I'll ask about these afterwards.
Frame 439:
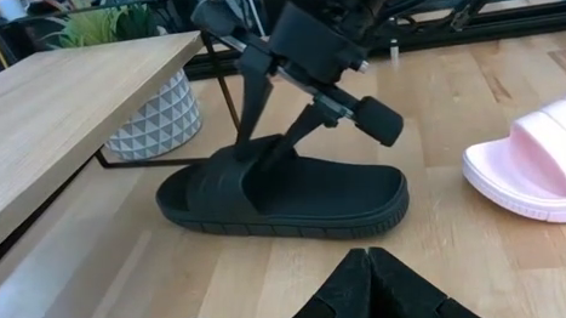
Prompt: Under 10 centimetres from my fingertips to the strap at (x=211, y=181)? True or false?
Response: False

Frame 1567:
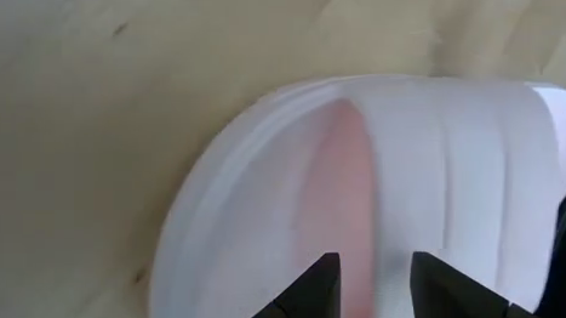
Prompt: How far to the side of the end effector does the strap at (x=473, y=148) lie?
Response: Right by 3.3 centimetres

